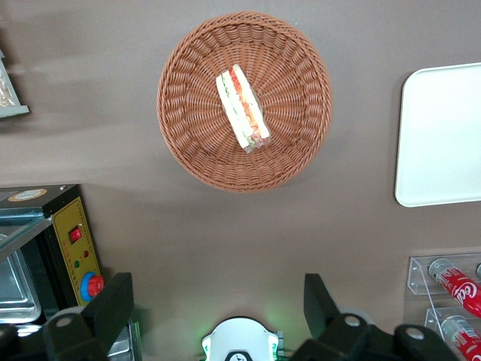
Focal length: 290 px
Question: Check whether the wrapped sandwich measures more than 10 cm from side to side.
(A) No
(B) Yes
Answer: (A)

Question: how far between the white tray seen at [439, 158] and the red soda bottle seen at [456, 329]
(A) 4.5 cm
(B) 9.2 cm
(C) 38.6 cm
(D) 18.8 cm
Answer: (C)

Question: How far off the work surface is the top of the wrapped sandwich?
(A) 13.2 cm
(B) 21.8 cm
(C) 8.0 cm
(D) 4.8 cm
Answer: (A)

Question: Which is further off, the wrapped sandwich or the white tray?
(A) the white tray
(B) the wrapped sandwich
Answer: (A)

